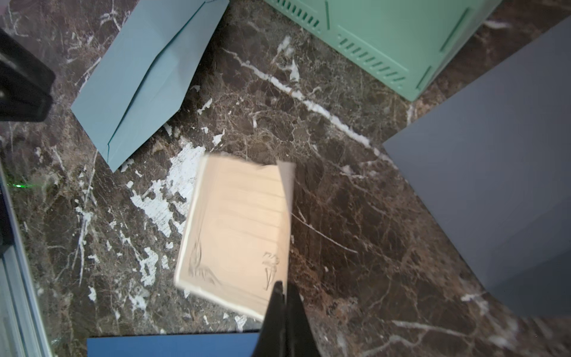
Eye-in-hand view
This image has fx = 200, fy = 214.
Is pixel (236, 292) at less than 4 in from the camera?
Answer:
no
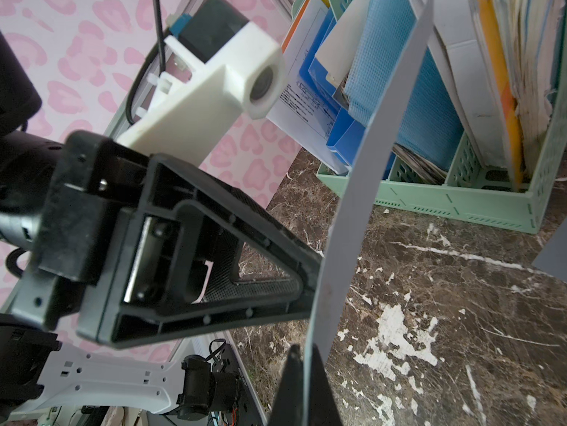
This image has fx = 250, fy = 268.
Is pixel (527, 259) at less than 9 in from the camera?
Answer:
no
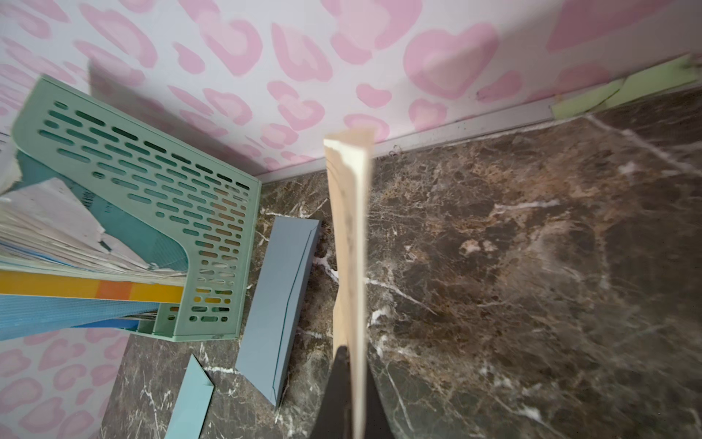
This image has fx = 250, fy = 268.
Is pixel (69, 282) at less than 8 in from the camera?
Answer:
no
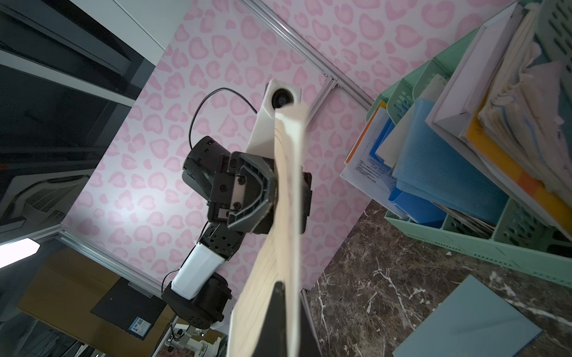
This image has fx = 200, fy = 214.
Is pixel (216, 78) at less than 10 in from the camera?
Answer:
no
